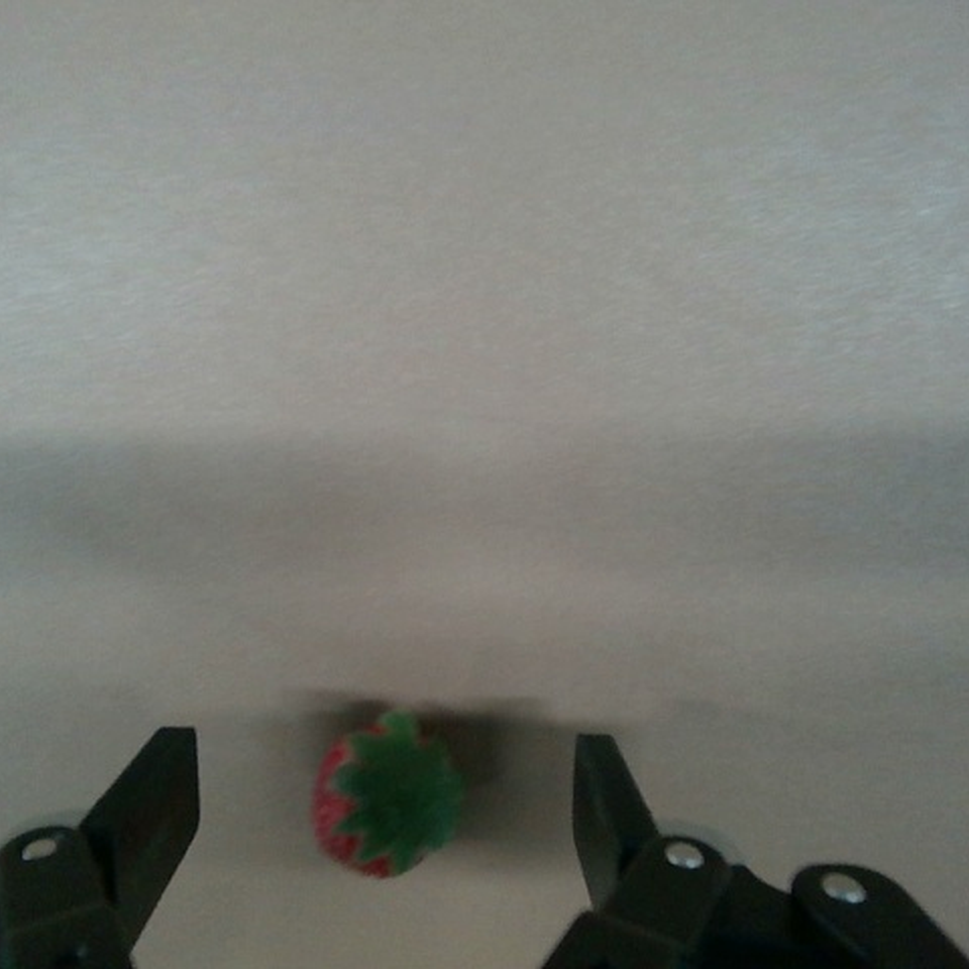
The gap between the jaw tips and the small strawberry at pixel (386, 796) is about 0.8 centimeters.
